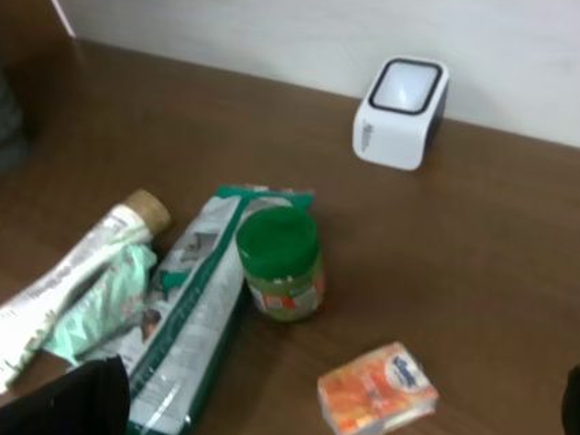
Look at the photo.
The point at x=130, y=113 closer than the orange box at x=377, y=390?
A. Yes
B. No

B.

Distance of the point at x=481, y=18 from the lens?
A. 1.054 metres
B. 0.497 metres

B.

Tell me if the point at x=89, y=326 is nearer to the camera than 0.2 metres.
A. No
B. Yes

A.

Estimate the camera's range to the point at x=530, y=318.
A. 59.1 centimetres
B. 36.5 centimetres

B.

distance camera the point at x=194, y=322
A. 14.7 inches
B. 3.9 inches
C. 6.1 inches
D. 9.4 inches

A.

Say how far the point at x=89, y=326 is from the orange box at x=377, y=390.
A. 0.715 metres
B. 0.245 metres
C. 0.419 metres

B.

